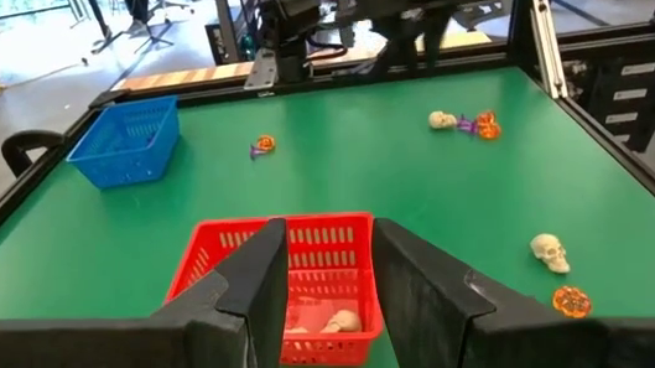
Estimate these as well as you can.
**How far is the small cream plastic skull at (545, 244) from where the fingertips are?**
29.7 centimetres.

